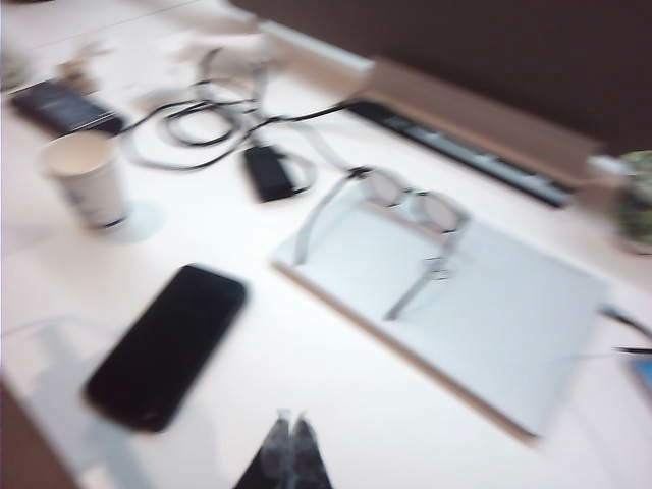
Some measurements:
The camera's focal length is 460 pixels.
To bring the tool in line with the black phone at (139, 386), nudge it left.
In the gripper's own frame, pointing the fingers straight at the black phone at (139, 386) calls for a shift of 157 millimeters to the left and 225 millimeters down.
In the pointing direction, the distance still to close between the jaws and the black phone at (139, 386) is 205 millimeters.
